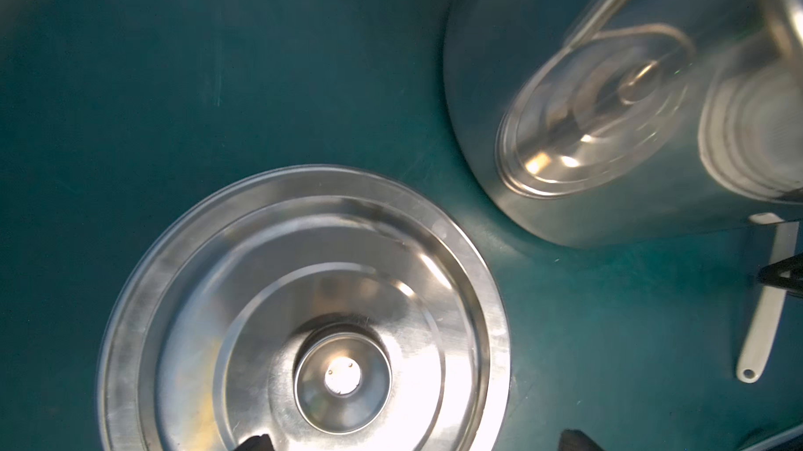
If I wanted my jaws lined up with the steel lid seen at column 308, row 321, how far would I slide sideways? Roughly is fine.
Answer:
3 inches left
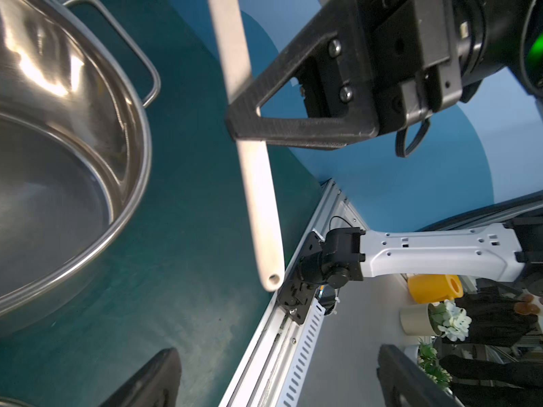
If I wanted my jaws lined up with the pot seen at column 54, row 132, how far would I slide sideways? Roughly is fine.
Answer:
11 inches left
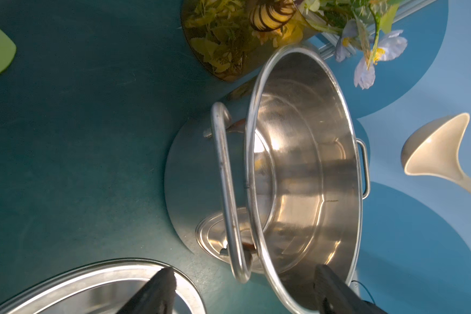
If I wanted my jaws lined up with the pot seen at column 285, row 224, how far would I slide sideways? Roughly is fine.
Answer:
3 inches right
